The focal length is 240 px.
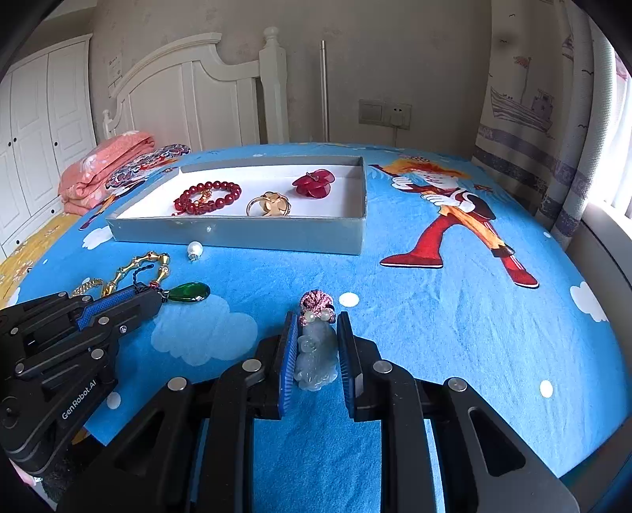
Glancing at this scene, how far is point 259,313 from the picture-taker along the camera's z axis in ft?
0.481

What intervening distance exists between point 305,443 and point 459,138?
0.872 metres

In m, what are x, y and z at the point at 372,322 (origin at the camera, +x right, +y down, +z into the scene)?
(0.032, 0.036, 0.139)

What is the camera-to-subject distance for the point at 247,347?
0.127 metres

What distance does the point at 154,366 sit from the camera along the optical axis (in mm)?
113

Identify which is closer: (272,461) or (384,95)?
(272,461)

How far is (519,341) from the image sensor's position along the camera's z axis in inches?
4.43

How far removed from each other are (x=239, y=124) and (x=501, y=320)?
3.322 feet

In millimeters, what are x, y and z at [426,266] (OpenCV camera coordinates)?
(84, 4, 175)

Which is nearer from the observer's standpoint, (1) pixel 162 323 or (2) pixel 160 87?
(1) pixel 162 323

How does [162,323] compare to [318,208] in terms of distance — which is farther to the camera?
[318,208]

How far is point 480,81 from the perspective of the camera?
480 millimetres

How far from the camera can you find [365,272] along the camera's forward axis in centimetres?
17.3

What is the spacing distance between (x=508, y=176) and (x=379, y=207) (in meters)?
0.374

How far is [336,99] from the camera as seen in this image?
704 millimetres

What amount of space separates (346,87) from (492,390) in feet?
2.852

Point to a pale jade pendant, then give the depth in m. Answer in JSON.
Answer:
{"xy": [316, 355], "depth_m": 0.103}

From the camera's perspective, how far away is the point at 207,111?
32.62 inches
